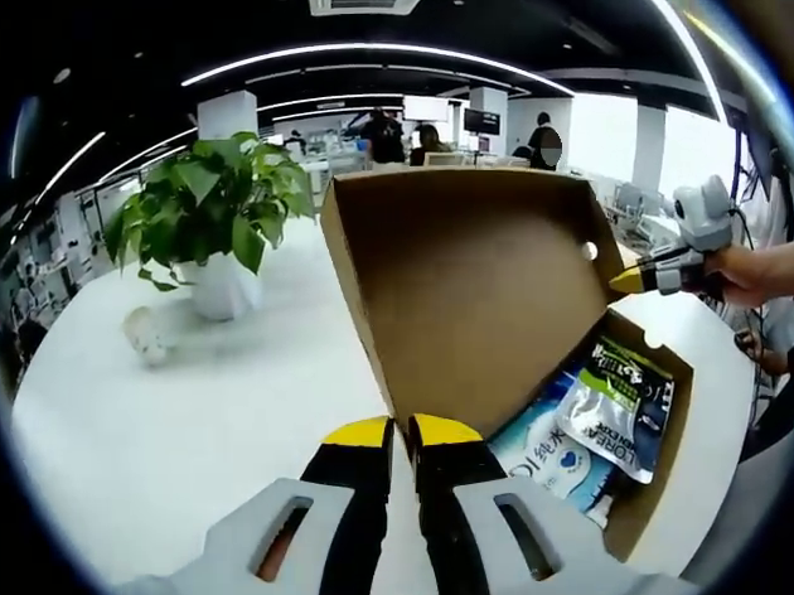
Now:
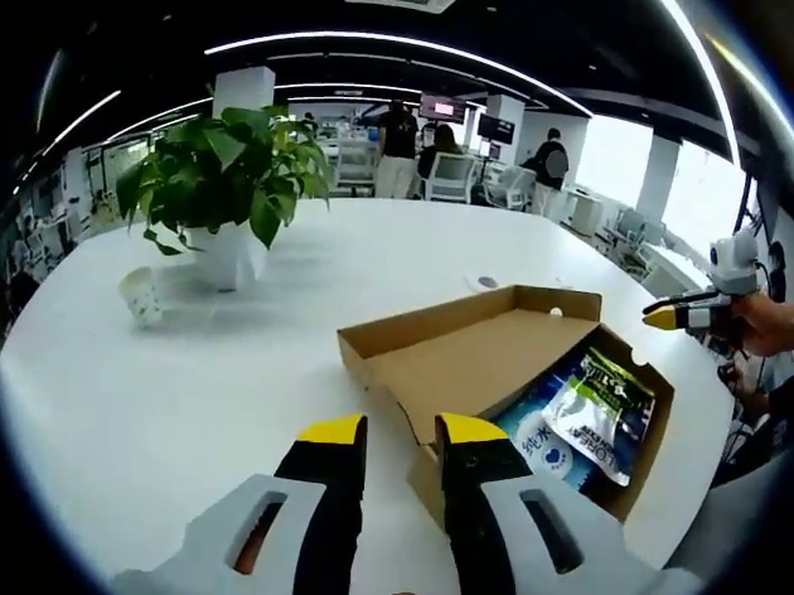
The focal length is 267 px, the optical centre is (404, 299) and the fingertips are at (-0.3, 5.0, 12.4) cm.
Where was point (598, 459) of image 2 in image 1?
[618, 458]
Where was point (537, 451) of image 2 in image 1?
[551, 457]
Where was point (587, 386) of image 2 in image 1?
[601, 379]
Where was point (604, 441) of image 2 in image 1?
[622, 438]
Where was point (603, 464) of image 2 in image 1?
[622, 463]
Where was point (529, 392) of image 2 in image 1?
[539, 394]
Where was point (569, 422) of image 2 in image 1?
[583, 422]
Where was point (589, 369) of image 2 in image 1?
[601, 360]
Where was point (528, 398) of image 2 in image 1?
[538, 401]
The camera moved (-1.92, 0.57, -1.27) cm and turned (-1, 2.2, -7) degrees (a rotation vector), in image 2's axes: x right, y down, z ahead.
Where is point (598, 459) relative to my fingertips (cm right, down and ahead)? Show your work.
Match in image 1: (618, 458)
Lens distortion: large, but it mostly cancels out here
Without the rotation = (618, 458) rotated by (1, -2.2, 7) degrees = (580, 471)
Parallax in x = 580 − 598 = -18 px
Pixels from centre = 580 − 404 = 176 px
Depth = (focal length × move right − pixels from centre × move ahead) ÷ parallax = (267 × (-1.92) − 176 × (-1.27)) ÷ (-18) = (-512.64 − (-223.52)) ÷ (-18) = -289.12 ÷ (-18) = 16.1 cm
Right of the camera ≈ 17.9 cm
Down from the camera ≈ 14.7 cm
From the fingertips = (right, down, depth) − fingertips = (17.9, 14.7, 16.1) − (-0.3, 5.0, 12.4) = (18.2, 9.7, 3.7) cm
Is that point where the fingertips would close? no
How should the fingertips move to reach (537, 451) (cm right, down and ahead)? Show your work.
Match in image 1: (551, 457)
Lens distortion: large, but it mostly cancels out here
Without the rotation = (551, 457) rotated by (1, -2.2, 7) degrees = (517, 464)
Parallax in x = 517 − 537 = -20 px
Pixels from centre = 517 − 404 = 113 px
Depth = (focal length × move right − pixels from centre × move ahead) ÷ parallax = (267 × (-1.92) − 113 × (-1.27)) ÷ (-20) = (-512.64 − (-143.51)) ÷ (-20) = -369.13 ÷ (-20) = 18.5 cm
Right of the camera ≈ 11.8 cm
Down from the camera ≈ 13.5 cm
From the fingertips = (right, down, depth) − fingertips = (11.8, 13.5, 18.5) − (-0.3, 5.0, 12.4) = (12.1, 8.5, 6.1) cm
Is that point where the fingertips would close? no
